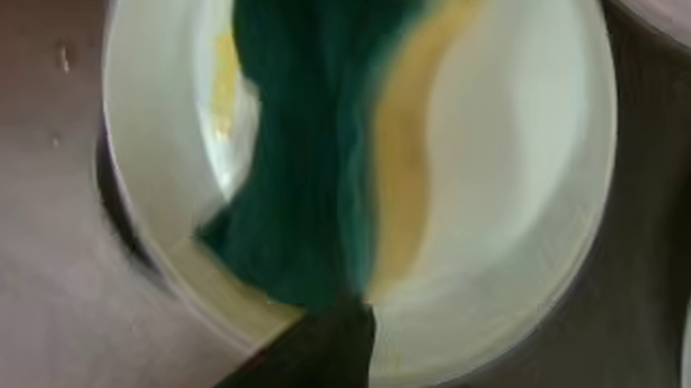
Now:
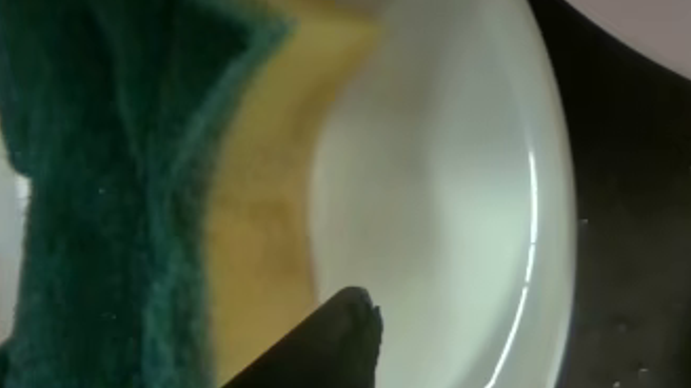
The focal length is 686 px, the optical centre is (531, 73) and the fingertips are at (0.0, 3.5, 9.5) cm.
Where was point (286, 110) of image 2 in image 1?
[424, 54]
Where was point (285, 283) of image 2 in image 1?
[414, 166]
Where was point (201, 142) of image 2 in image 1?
[381, 70]
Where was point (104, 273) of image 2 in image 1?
[306, 150]
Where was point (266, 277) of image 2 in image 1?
[406, 160]
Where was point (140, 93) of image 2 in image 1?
[340, 39]
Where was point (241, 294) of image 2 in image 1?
[393, 168]
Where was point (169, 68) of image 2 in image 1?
[364, 26]
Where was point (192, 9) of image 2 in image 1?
out of view
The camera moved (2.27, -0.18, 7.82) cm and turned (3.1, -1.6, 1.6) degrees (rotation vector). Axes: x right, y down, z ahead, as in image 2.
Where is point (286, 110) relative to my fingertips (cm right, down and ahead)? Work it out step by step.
Same point in image 1: (424, 54)
Lens distortion: small
Without the rotation = (424, 54) rotated by (-3.1, 1.6, -1.6) degrees = (444, 94)
Shift in x = 444 - 286 = 158 px
Pixels from centre = 444 - 531 = -87 px
Depth = (focal length * move right - pixels from centre * move ahead) / shift = (686 * 2.27 - (-87) * 7.82) / 158 = (1557.22 - (-680.34)) / 158 = 2237.56 / 158 = 14.2 cm
Right of the camera = (x - centre x) * depth / focal length = (286 - 531) * 14.2 / 686 = -5.1 cm
Down from the camera = (y - centre y) * depth / focal length = (110 - 73) * 14.2 / 686 = 0.8 cm
From the fingertips = (right, down, depth) - fingertips = (-5.1, 0.8, 14.2) - (0.0, 3.5, 9.5) = (-5.1, -2.7, 4.7) cm
If I closed now, would that point be between the fingertips? no
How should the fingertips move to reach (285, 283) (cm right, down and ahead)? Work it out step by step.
Same point in image 1: (414, 166)
Lens distortion: small
Without the rotation = (414, 166) rotated by (-3.1, 1.6, -1.6) degrees = (436, 207)
Shift in x = 436 - 285 = 151 px
Pixels from centre = 436 - 531 = -95 px
Depth = (focal length * move right - pixels from centre * move ahead) / shift = (686 * 2.27 - (-95) * 7.82) / 151 = (1557.22 - (-742.9)) / 151 = 2300.12 / 151 = 15.2 cm
Right of the camera = (x - centre x) * depth / focal length = (285 - 531) * 15.2 / 686 = -5.5 cm
Down from the camera = (y - centre y) * depth / focal length = (283 - 73) * 15.2 / 686 = 4.7 cm
From the fingertips = (right, down, depth) - fingertips = (-5.5, 4.7, 15.2) - (0.0, 3.5, 9.5) = (-5.5, 1.2, 5.7) cm
If I closed now, would that point be between the fingertips? no
